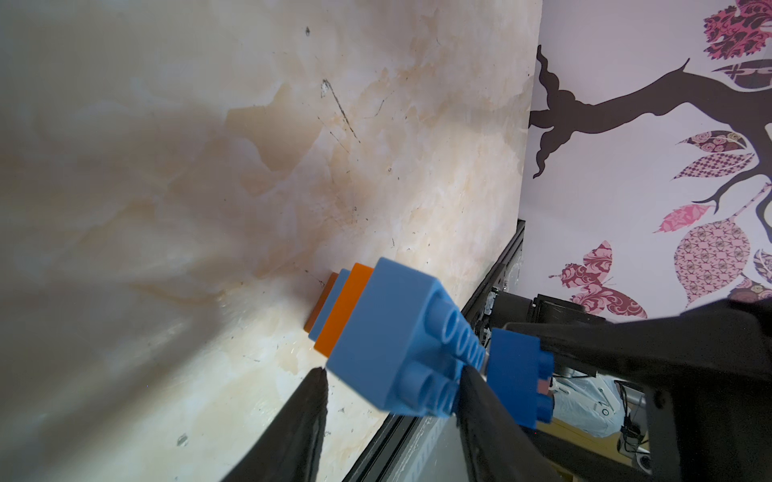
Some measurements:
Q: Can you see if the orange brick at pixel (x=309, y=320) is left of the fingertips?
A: Yes.
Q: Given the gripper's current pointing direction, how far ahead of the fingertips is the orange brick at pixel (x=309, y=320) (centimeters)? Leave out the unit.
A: 4.0
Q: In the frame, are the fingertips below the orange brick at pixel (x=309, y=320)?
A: Yes.
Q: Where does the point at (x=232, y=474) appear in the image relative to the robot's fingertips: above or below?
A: Below.
